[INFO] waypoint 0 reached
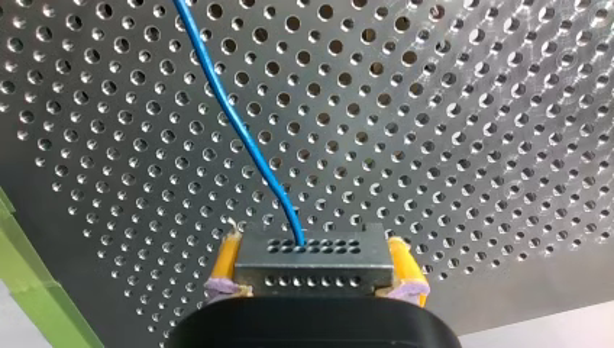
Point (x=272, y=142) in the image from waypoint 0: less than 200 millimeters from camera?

No

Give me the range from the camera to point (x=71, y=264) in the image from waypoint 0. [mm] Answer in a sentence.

The image puts point (x=71, y=264) in the image from waypoint 0 at a depth of 337 millimeters.

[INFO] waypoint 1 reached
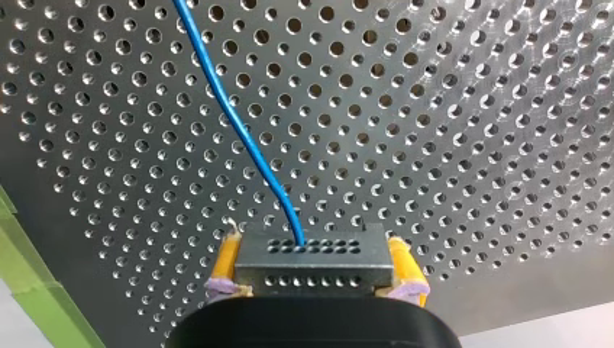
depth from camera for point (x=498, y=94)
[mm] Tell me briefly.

Point (x=498, y=94) has a depth from the camera of 273 millimeters.

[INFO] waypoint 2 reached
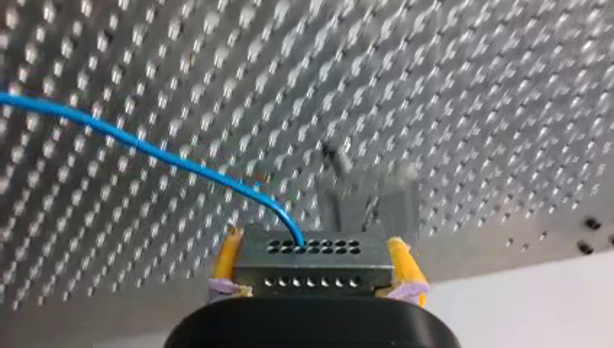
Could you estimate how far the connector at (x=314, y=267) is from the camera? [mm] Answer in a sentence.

The range from the camera to the connector at (x=314, y=267) is 117 millimeters.

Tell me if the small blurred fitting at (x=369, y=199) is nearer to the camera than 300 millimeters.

Yes

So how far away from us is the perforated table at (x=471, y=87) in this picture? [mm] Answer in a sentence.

The distance between the lens and the perforated table at (x=471, y=87) is 286 millimeters.

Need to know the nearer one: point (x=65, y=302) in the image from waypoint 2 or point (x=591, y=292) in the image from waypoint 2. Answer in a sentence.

Comparing how far point (x=65, y=302) in the image from waypoint 2 and point (x=591, y=292) in the image from waypoint 2 are from the camera, the nearer is point (x=65, y=302) in the image from waypoint 2.

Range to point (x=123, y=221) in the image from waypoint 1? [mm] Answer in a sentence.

By my estimate, point (x=123, y=221) in the image from waypoint 1 is 318 millimeters from the camera.

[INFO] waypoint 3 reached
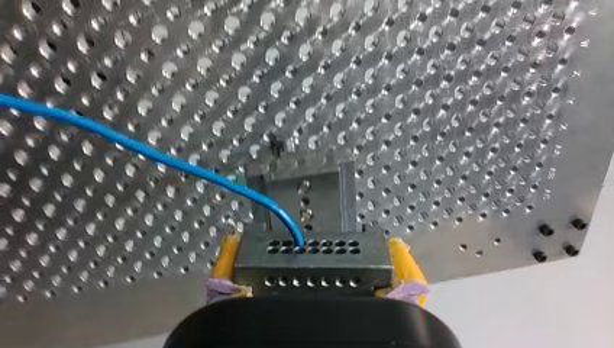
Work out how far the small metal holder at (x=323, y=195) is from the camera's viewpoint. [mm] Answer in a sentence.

The small metal holder at (x=323, y=195) is at a depth of 177 millimeters.

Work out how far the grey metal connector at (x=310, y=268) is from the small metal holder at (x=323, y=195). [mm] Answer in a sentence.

A straight line from the grey metal connector at (x=310, y=268) to the small metal holder at (x=323, y=195) would be 65 millimeters long.

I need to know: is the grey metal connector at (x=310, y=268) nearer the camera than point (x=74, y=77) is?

Yes

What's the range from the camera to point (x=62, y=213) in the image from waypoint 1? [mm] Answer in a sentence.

The range from the camera to point (x=62, y=213) in the image from waypoint 1 is 316 millimeters.

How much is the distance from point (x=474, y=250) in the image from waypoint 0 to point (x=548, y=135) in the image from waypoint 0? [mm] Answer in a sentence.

From point (x=474, y=250) in the image from waypoint 0 to point (x=548, y=135) in the image from waypoint 0 it is 97 millimeters.

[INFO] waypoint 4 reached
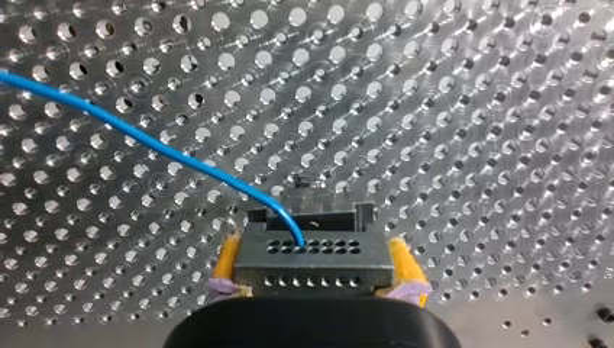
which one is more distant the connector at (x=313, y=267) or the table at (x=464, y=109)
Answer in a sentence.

For the connector at (x=313, y=267) versus the table at (x=464, y=109), the deeper object is the table.

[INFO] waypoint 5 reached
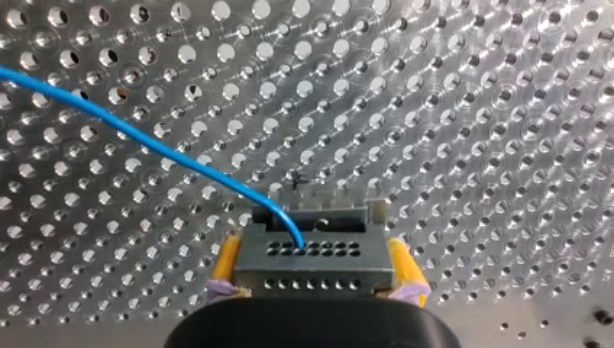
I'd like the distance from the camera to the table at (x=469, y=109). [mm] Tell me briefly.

The table at (x=469, y=109) sits 244 millimeters from the camera.

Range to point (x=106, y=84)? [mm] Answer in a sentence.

From the viewpoint of this photo, point (x=106, y=84) is 231 millimeters away.

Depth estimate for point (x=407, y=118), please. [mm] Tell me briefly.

The distance between the lens and point (x=407, y=118) is 245 millimeters.

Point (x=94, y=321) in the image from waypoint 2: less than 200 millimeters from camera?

No

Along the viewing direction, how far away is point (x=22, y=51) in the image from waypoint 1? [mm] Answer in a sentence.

The estimated depth of point (x=22, y=51) in the image from waypoint 1 from the camera is 264 millimeters.

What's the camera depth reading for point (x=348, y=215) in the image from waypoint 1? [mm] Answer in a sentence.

Along the camera's viewing axis, point (x=348, y=215) in the image from waypoint 1 is 315 millimeters out.

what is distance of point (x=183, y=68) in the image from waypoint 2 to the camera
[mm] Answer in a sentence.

In camera coordinates, point (x=183, y=68) in the image from waypoint 2 has a depth of 257 millimeters.

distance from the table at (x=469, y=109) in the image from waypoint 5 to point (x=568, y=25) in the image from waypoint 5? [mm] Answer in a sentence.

The 3D distance between the table at (x=469, y=109) in the image from waypoint 5 and point (x=568, y=25) in the image from waypoint 5 comes to 63 millimeters.

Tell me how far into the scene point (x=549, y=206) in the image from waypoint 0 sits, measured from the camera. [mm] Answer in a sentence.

Along the camera's viewing axis, point (x=549, y=206) in the image from waypoint 0 is 311 millimeters out.

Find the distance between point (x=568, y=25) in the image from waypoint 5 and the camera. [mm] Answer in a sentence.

The camera sees point (x=568, y=25) in the image from waypoint 5 at a depth of 227 millimeters.

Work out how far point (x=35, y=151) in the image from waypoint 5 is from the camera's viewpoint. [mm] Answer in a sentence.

Point (x=35, y=151) in the image from waypoint 5 has a depth from the camera of 245 millimeters.

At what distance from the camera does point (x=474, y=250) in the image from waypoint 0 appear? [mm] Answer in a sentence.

The image puts point (x=474, y=250) in the image from waypoint 0 at a depth of 328 millimeters.

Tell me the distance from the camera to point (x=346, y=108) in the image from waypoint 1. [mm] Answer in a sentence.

The range from the camera to point (x=346, y=108) in the image from waypoint 1 is 277 millimeters.

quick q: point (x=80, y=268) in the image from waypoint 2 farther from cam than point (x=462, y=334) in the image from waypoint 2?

No

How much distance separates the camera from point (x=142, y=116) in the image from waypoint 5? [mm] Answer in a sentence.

The distance from the camera to point (x=142, y=116) in the image from waypoint 5 is 240 millimeters.

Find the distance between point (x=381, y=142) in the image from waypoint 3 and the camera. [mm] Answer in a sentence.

The z-distance from the camera to point (x=381, y=142) in the image from waypoint 3 is 301 millimeters.

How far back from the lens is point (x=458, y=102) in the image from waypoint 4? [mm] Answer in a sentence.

The distance from the camera to point (x=458, y=102) in the image from waypoint 4 is 248 millimeters.

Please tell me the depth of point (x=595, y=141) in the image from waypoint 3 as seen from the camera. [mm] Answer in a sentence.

The range from the camera to point (x=595, y=141) in the image from waypoint 3 is 328 millimeters.

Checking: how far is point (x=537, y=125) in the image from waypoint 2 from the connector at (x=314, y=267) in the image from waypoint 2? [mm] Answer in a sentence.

Between point (x=537, y=125) in the image from waypoint 2 and the connector at (x=314, y=267) in the image from waypoint 2, the distance is 257 millimeters.

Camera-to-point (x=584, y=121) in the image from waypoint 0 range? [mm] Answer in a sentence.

By my estimate, point (x=584, y=121) in the image from waypoint 0 is 281 millimeters from the camera.

